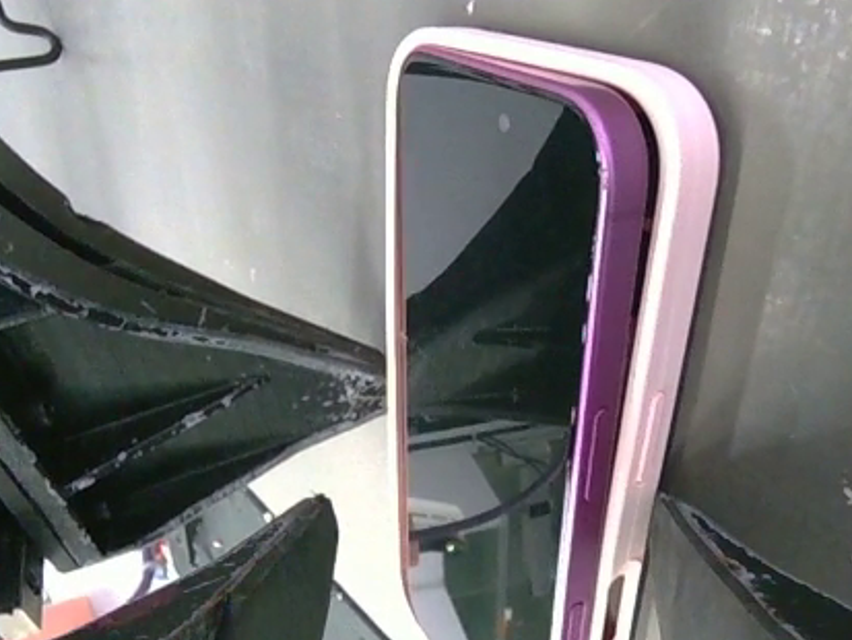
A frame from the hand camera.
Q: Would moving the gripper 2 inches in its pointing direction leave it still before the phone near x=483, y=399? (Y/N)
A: N.
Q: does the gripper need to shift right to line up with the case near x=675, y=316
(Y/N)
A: Y.
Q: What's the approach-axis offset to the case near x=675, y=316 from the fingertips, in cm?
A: 1.2 centimetres.
